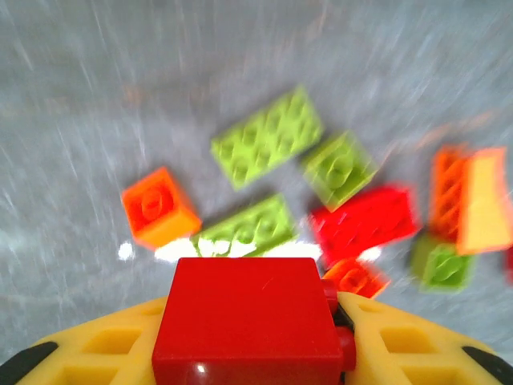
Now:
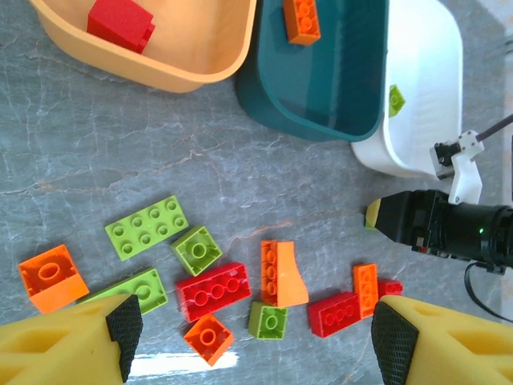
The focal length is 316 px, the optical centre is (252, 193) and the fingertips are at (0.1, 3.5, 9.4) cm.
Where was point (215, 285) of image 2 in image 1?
[363, 220]
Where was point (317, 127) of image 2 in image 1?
out of view
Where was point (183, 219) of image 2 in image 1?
[316, 124]
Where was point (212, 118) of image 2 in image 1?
out of view
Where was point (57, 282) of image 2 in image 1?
[162, 215]
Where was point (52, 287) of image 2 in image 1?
[154, 224]
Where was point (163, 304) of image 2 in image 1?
[292, 239]
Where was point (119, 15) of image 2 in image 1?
out of view
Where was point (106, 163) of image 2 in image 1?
[200, 50]
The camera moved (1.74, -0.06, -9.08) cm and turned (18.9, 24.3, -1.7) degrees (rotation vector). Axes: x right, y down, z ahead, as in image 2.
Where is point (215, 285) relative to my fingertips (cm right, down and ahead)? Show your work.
Match in image 1: (363, 220)
Lens distortion: small
Without the rotation = (363, 220) rotated by (-18.9, -24.3, 1.7) degrees = (224, 330)
Parallax in y = 330 - 285 = 45 px
Pixels from centre = 330 - 193 = 137 px
Depth = (focal length * move down - pixels from centre * move ahead) / parallax = (316 * (-0.06) - 137 * (-9.08)) / 45 = (-18.96 - (-1243.96)) / 45 = 1225 / 45 = 27.2 cm
Right of the camera = (x - centre x) * depth / focal length = (215 - 252) * 27.2 / 316 = -3.2 cm
Down from the camera = (y - centre y) * depth / focal length = (285 - 193) * 27.2 / 316 = 7.9 cm
From the fingertips = (right, down, depth) - fingertips = (-3.2, 7.9, 27.2) - (0.1, 3.5, 9.4) = (-3.3, 4.4, 17.8) cm
Between the fingers? no
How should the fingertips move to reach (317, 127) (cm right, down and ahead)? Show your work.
Match in image 1: out of view, so can't triangulate
Estimated depth ≈ 29.5 cm
Right of the camera = (x - centre x) * depth / focal length = (317 - 252) * 29.5 / 316 = 6.1 cm
Down from the camera = (y - centre y) * depth / focal length = (127 - 193) * 29.5 / 316 = -6.2 cm
From the fingertips = (right, down, depth) - fingertips = (6.1, -6.2, 29.5) - (0.1, 3.5, 9.4) = (6.0, -9.7, 20.1) cm
Between the fingers? no
